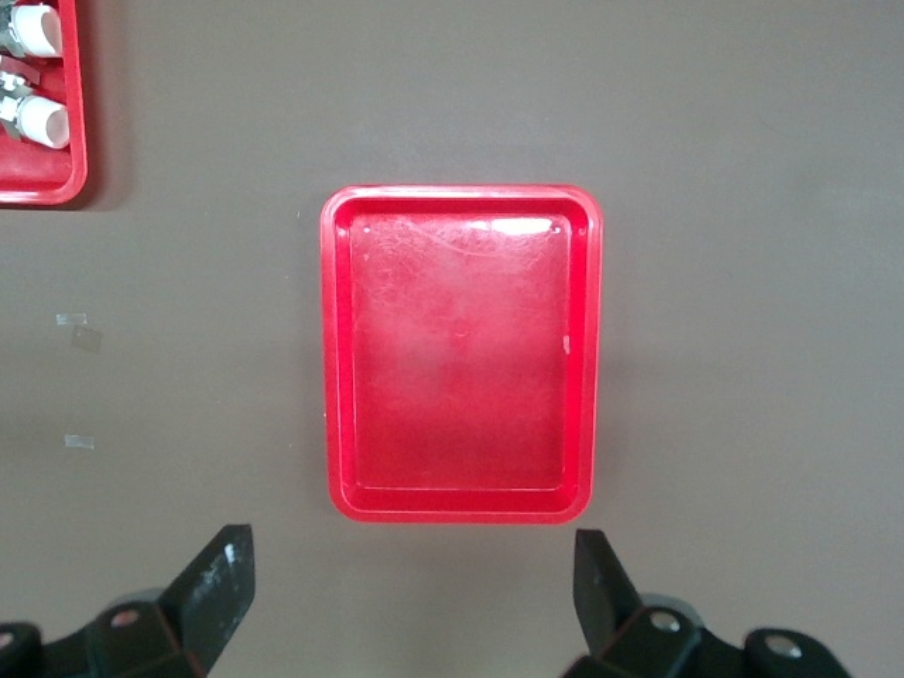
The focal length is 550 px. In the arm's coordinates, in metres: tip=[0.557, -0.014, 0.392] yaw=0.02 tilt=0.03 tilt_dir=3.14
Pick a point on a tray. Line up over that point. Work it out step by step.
Tray: pixel (462, 288)
Going straight down, the gripper lands at: (452, 354)
Offset right in the picture ~ 0.011 m
Offset up in the picture ~ 0.067 m
Picture right, in the arm's axes = (cos(yaw), sin(yaw)) = (cos(0.02), sin(0.02)) = (1.000, 0.020)
Picture up, in the arm's axes = (-sin(yaw), cos(yaw)) = (-0.020, 1.000)
Move = offset right * picture right + offset up * picture up = 0.011 * (1.000, 0.020) + 0.067 * (-0.020, 1.000) = (0.010, 0.067) m
Target = tip + move = (0.557, -0.014) + (0.010, 0.067) = (0.567, 0.053) m
Distance to move = sqrt(0.010**2 + 0.067**2) = 0.068 m
Lined up before moving (within 0.02 m)? 0.068 >= 0.02, so no
